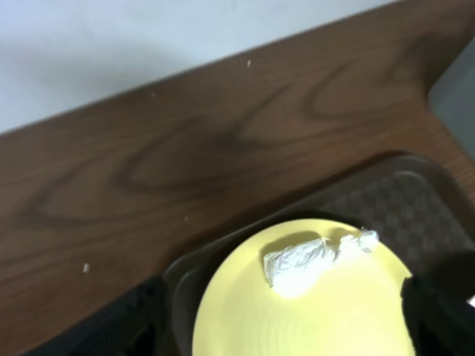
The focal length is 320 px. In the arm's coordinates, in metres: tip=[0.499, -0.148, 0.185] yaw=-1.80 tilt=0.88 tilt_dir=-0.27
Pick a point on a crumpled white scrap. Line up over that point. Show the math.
Crumpled white scrap: pixel (308, 259)
Going straight down, the gripper lands at: (270, 312)
Gap right in the picture ≈ 0.029 m
Gap up in the picture ≈ 0.040 m
Picture right, in the arm's axes = (cos(yaw), sin(yaw)) = (cos(-1.80), sin(-1.80)) = (-0.227, -0.974)
Picture up, in the arm's axes = (-sin(yaw), cos(yaw)) = (0.974, -0.227)
Move = gap right × picture right + gap up × picture up = 0.029 × (-0.227, -0.974) + 0.040 × (0.974, -0.227) = (0.032, -0.037) m
New position = tip + move = (0.499, -0.148) + (0.032, -0.037) = (0.531, -0.185) m
Length of the move = √(0.032² + (-0.037)²) = 0.049 m
Lined up before the move (within 0.02 m)? 0.049 ≥ 0.02, so no
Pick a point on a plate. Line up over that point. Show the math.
Plate: pixel (303, 321)
Going straight down, the gripper lands at: (270, 312)
Gap right in the picture ≈ 0.026 m
Gap up in the picture ≈ -0.007 m
Picture right, in the arm's axes = (cos(yaw), sin(yaw)) = (cos(-1.80), sin(-1.80)) = (-0.227, -0.974)
Picture up, in the arm's axes = (-sin(yaw), cos(yaw)) = (0.974, -0.227)
Move = gap right × picture right + gap up × picture up = 0.026 × (-0.227, -0.974) + (-0.007) × (0.974, -0.227) = (-0.013, -0.024) m
New position = tip + move = (0.499, -0.148) + (-0.013, -0.024) = (0.486, -0.172) m
Length of the move = √((-0.013)² + (-0.024)²) = 0.027 m
Lined up before the move (within 0.02 m)? 0.027 ≥ 0.02, so no
